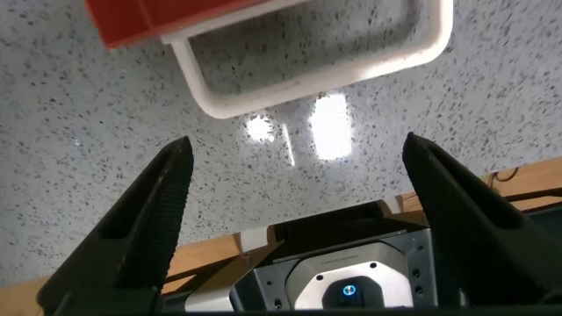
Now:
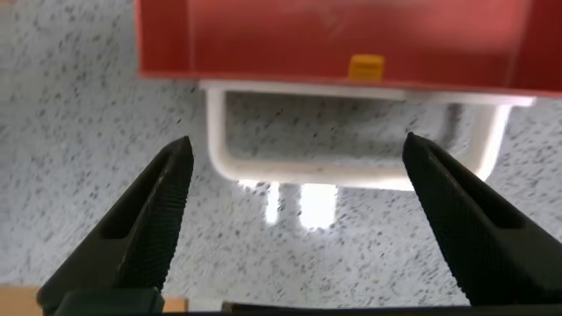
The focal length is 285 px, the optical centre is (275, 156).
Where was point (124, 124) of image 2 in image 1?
[117, 105]
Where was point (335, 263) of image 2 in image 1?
[342, 166]
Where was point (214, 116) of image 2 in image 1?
[187, 67]
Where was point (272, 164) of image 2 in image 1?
[254, 93]
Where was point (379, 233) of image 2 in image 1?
[373, 127]
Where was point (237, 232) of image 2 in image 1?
[249, 166]
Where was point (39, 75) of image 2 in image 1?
[28, 87]
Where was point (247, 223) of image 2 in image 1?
[255, 156]
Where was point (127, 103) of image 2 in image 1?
[112, 85]
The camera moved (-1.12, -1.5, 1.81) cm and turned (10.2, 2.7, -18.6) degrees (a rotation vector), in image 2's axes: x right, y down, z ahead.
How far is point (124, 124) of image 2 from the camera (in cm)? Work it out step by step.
In image 1: (117, 105)
Lens distortion: small
With the camera's turn undone = (117, 105) rotated by (-10.2, -2.7, 18.6) degrees = (121, 105)
Disparity in y = 105 - 124 = -19 px
Pixels from centre = 105 - 156 = -51 px
Depth = (focal length * move down - pixels from centre * move ahead) / disparity = (285 * (-1.5) - (-51) * 1.81) / (-19) = (-427.5 - (-92.31)) / (-19) = -335.19 / (-19) = 17.6 cm
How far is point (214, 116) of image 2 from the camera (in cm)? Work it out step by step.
In image 1: (187, 67)
Lens distortion: small
With the camera's turn undone = (187, 67) rotated by (-10.2, -2.7, 18.6) degrees = (201, 94)
Disparity in y = 94 - 116 = -22 px
Pixels from centre = 94 - 156 = -62 px
Depth = (focal length * move down - pixels from centre * move ahead) / disparity = (285 * (-1.5) - (-62) * 1.81) / (-22) = (-427.5 - (-112.22)) / (-22) = -315.28 / (-22) = 14.3 cm
